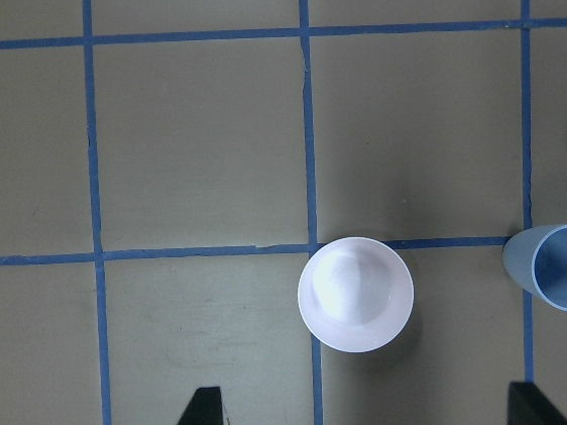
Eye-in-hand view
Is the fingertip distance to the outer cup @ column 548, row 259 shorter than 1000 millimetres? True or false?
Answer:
True
